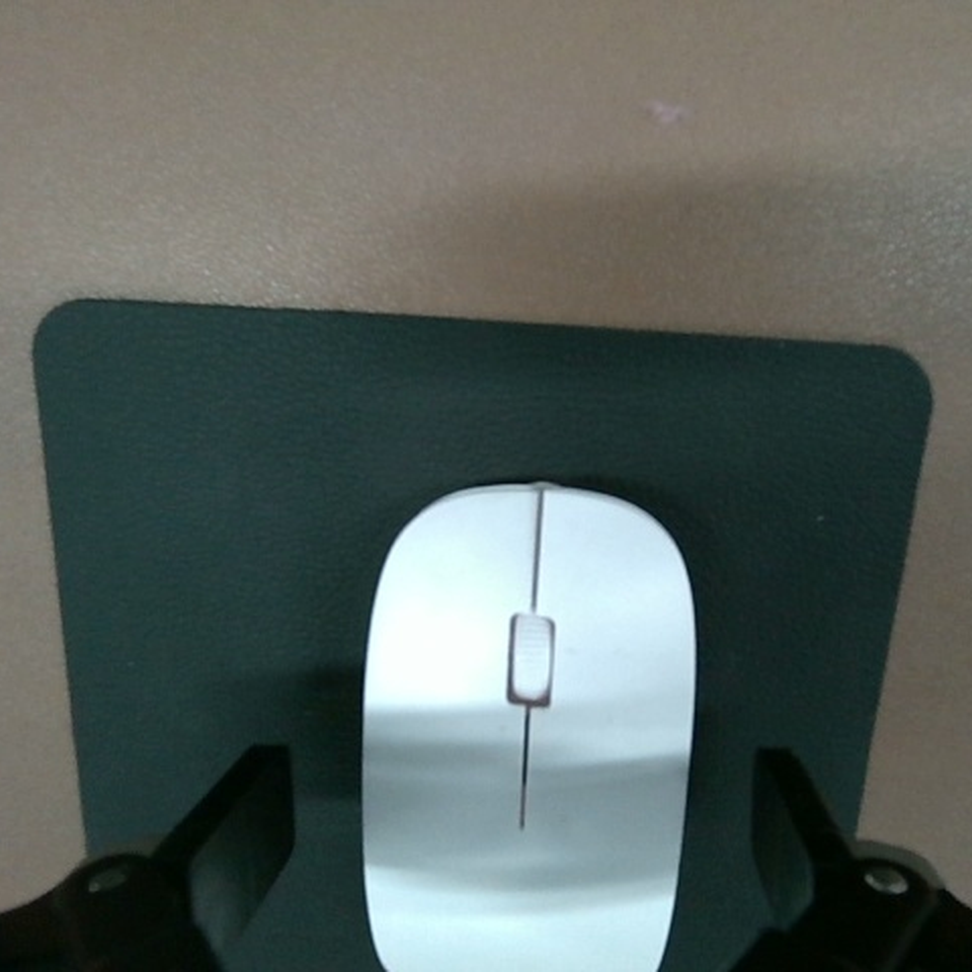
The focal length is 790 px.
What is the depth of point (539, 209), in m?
0.136
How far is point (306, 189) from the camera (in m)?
0.135
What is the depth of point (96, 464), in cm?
14.5
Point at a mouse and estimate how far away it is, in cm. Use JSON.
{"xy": [531, 673], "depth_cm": 13.4}
